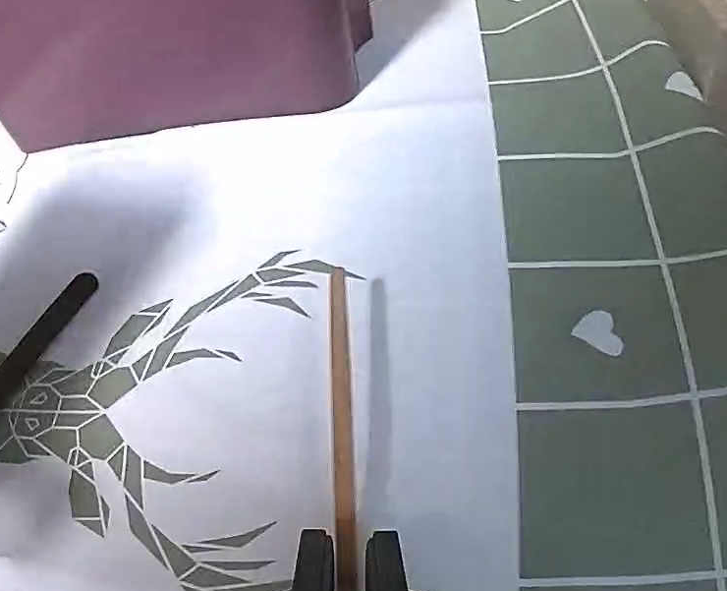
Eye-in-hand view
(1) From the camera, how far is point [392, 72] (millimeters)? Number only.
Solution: 249
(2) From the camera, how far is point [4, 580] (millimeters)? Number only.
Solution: 139
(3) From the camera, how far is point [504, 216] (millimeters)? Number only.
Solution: 191
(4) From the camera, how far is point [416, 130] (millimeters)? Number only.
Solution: 222
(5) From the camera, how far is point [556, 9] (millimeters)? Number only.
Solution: 245
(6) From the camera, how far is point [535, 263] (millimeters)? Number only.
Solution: 178
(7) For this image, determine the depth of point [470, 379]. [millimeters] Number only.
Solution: 159
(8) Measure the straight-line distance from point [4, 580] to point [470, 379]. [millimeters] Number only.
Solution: 147
